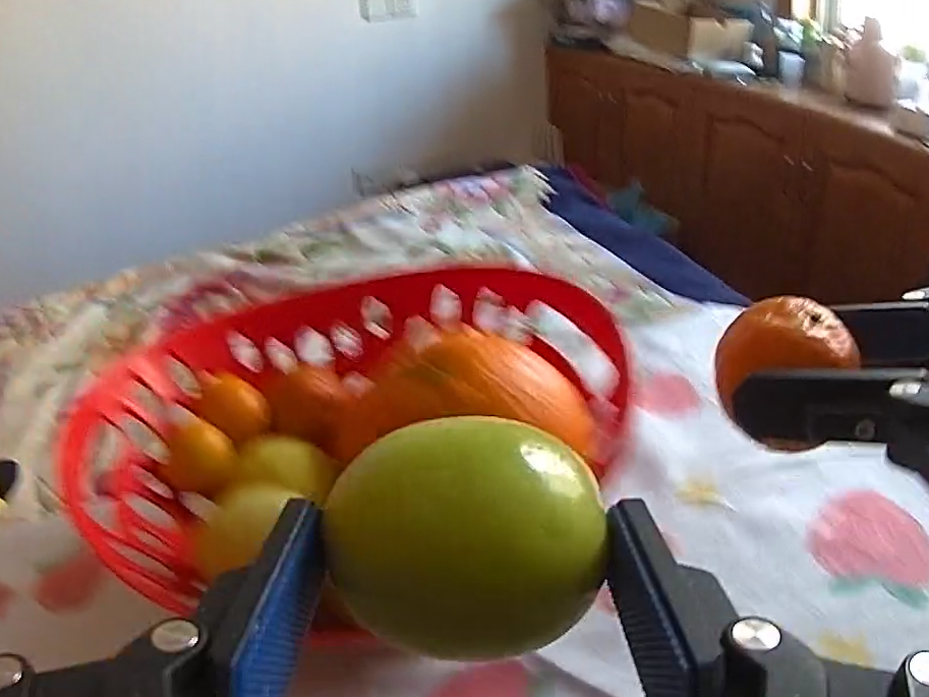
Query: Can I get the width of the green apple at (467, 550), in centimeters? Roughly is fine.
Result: 5 centimeters.
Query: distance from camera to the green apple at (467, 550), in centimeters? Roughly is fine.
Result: 10 centimeters.
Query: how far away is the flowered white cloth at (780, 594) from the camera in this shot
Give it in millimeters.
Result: 259 millimeters.
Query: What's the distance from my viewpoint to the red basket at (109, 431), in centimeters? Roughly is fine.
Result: 26 centimeters.
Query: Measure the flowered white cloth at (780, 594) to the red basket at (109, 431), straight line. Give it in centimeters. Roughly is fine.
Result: 33 centimeters.
